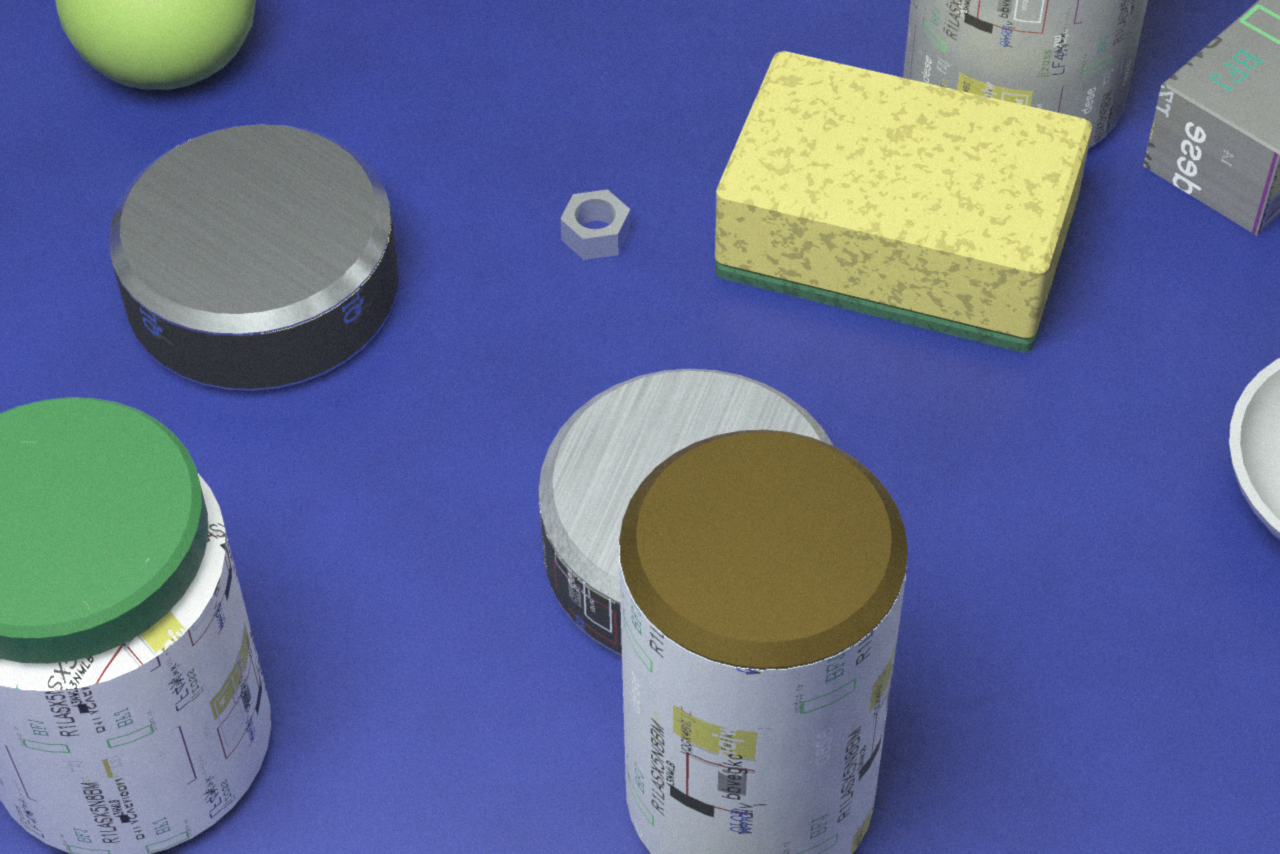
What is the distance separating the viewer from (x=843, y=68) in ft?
2.478

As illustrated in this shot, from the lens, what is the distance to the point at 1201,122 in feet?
2.460

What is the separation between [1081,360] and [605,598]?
0.591ft

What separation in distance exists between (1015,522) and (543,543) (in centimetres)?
13.8

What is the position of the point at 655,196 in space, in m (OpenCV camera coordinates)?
(0.005, -0.074, 0.777)

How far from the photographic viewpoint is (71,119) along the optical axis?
800mm

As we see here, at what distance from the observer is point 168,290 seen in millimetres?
708

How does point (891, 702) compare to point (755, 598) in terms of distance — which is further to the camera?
point (891, 702)

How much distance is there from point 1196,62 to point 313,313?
0.287 m

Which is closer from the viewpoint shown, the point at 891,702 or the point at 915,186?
the point at 891,702

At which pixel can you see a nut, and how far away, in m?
(595, 211), 0.767 m

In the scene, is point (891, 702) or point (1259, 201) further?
point (1259, 201)

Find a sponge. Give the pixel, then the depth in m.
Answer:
(900, 200), 0.721 m

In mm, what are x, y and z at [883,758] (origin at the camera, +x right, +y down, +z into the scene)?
(66, 90, 651)

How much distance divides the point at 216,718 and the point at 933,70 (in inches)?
12.53

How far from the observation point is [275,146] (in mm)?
744

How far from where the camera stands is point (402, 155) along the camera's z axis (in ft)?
2.589

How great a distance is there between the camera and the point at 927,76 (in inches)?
30.43

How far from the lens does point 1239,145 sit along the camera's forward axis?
0.744 meters
